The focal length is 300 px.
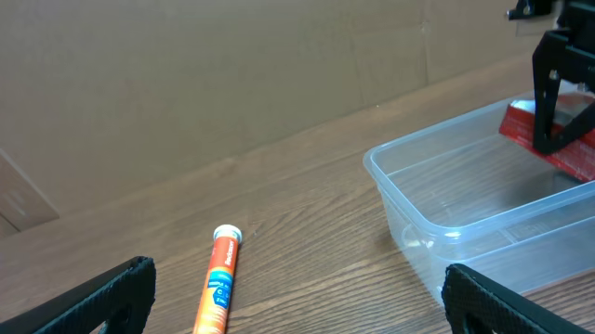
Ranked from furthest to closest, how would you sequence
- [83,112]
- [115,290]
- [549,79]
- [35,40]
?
[83,112], [35,40], [549,79], [115,290]

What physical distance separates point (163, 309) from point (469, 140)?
1.202 ft

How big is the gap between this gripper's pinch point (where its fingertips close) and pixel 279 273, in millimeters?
241

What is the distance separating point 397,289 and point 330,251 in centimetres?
8.2

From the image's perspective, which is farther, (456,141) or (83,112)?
(83,112)

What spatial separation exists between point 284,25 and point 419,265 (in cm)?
45.1

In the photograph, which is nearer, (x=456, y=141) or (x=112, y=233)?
(x=456, y=141)

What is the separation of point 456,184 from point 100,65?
568mm

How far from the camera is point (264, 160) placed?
563 millimetres

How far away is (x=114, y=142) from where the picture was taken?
1.856 ft

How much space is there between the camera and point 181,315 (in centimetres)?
31.1

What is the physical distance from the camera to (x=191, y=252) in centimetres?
39.5

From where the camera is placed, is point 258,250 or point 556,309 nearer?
point 556,309

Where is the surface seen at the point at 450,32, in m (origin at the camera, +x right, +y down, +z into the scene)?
(0.301, -0.272, 0.596)

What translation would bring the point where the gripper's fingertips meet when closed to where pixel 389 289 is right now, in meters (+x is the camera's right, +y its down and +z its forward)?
(0.082, 0.075, 0.174)

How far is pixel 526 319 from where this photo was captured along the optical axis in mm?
62

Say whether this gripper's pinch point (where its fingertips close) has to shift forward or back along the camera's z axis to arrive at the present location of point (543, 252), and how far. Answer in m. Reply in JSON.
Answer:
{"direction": "forward", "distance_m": 0.113}

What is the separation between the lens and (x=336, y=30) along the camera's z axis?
0.55 m

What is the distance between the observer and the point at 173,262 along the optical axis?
389 millimetres

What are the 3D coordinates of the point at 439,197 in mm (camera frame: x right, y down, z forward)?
(156, 32, 335)

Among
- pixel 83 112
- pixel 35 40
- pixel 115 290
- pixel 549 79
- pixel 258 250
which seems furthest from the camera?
pixel 83 112

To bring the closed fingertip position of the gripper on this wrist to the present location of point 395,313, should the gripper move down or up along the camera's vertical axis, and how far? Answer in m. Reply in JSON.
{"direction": "down", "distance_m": 0.087}

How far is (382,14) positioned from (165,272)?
1.824 ft

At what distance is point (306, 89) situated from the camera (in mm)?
591

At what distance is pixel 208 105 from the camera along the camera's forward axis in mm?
569

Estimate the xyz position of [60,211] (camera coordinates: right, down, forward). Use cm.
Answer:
(-48.5, 8.7, 60.9)

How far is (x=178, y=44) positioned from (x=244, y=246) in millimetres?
365
